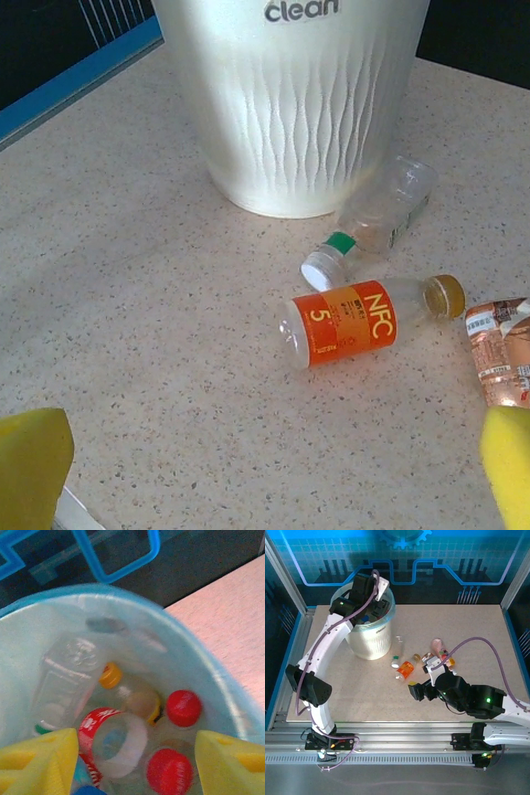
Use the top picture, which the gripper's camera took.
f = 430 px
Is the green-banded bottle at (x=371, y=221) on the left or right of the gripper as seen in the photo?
right

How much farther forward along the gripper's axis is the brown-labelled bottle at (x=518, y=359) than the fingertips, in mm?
about 186 mm

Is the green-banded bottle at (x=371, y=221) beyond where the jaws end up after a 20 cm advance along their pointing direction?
yes

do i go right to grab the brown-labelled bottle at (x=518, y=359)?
yes

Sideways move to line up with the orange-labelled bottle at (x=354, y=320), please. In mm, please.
66 mm to the right

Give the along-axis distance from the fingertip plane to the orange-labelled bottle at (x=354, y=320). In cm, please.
about 21.9 cm

